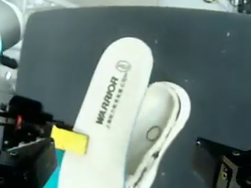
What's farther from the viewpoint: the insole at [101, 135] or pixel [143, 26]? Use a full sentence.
As for the insole at [101, 135] and pixel [143, 26], the farther away is pixel [143, 26].

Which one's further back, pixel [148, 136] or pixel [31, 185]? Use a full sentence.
In terms of distance to the camera, between pixel [148, 136] and pixel [31, 185] the larger belongs to pixel [148, 136].

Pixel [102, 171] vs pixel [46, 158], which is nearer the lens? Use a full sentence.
Measured from the camera, the closer of pixel [102, 171] and pixel [46, 158] is pixel [46, 158].

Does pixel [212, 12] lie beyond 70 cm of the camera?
nope

